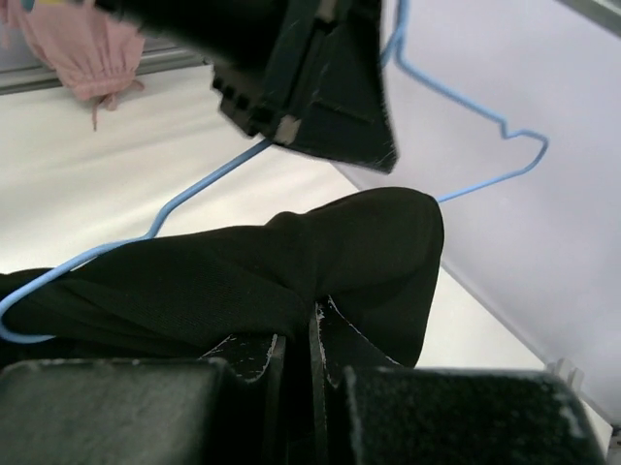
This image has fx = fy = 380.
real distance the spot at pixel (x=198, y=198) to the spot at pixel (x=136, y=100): 0.279 m.
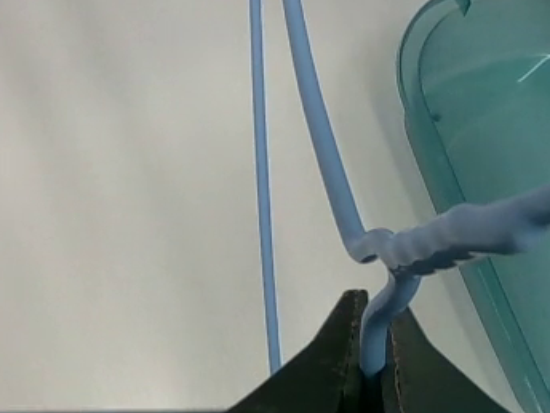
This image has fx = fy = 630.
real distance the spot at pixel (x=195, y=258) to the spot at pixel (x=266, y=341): 0.075 m.
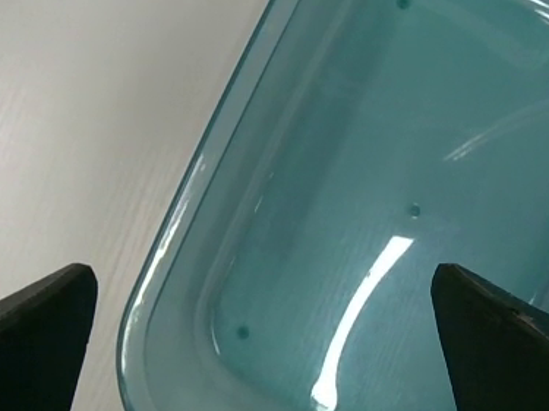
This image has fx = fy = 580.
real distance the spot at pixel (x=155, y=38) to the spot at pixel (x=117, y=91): 0.042 m.
